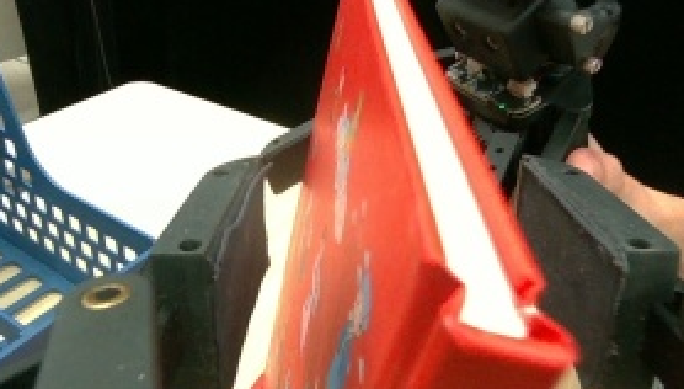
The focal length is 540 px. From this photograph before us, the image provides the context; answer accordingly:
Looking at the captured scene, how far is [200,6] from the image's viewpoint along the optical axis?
4.431 feet

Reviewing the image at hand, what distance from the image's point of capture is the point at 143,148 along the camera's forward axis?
0.568 m

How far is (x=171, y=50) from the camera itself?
147.9 centimetres

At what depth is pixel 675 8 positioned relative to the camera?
0.751 metres

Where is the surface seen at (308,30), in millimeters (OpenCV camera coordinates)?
(-76, -376, 1204)

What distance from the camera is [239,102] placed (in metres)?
1.423

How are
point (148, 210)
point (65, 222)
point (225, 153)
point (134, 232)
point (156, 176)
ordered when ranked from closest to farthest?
point (134, 232), point (65, 222), point (148, 210), point (156, 176), point (225, 153)

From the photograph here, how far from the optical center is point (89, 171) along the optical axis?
522mm

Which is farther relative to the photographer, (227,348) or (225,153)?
(225,153)

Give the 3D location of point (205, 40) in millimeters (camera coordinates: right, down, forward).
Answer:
(-363, -409, 1394)

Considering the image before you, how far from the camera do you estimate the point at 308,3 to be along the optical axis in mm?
1173

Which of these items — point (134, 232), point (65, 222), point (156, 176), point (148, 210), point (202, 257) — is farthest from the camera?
point (156, 176)

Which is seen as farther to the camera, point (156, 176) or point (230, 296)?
point (156, 176)

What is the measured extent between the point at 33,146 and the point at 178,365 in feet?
1.824

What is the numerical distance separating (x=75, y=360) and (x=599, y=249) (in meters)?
0.069

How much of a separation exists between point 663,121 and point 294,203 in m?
0.639

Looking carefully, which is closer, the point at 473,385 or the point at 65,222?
the point at 473,385

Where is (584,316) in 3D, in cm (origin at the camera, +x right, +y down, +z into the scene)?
(3.6, 1.8, 8.0)

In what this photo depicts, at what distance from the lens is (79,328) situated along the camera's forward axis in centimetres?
6.4

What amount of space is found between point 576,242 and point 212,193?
59 millimetres

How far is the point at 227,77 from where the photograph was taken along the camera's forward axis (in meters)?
1.410

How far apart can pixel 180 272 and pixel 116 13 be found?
5.426ft

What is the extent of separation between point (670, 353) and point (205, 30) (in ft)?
4.737
